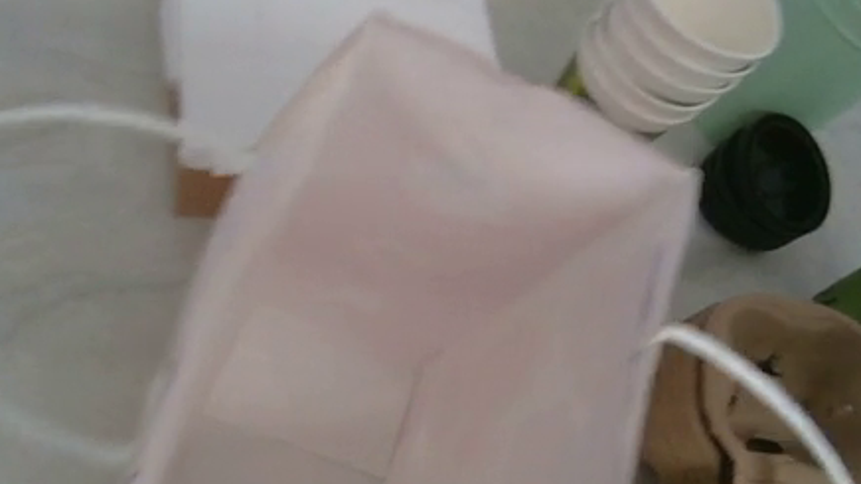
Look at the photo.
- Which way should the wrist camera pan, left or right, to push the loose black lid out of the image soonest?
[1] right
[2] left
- [2] left
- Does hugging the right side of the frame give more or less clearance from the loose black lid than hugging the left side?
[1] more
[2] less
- [2] less
